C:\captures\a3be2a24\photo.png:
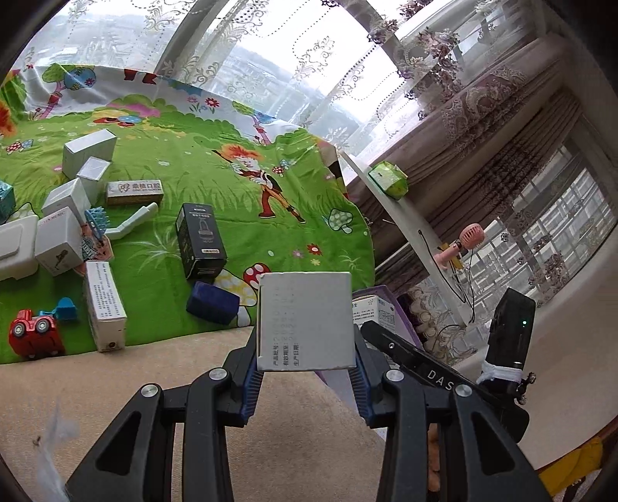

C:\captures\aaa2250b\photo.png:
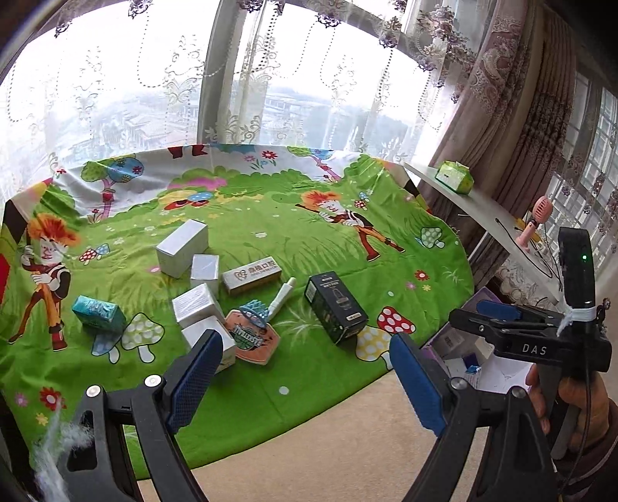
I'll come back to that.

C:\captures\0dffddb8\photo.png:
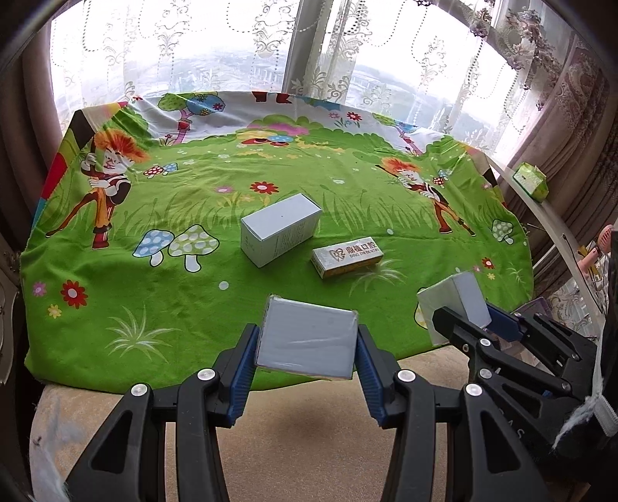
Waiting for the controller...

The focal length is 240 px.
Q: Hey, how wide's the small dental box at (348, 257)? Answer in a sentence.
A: A gripper closing on the small dental box at (348, 257) needs an opening of about 1.3 in.
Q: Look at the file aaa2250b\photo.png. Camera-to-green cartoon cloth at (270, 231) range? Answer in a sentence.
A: From where the picture was taken, the green cartoon cloth at (270, 231) is about 16.4 in away.
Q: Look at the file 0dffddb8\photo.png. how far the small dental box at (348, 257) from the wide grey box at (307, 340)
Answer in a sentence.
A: A string stretched from the small dental box at (348, 257) to the wide grey box at (307, 340) would measure 6.4 in.
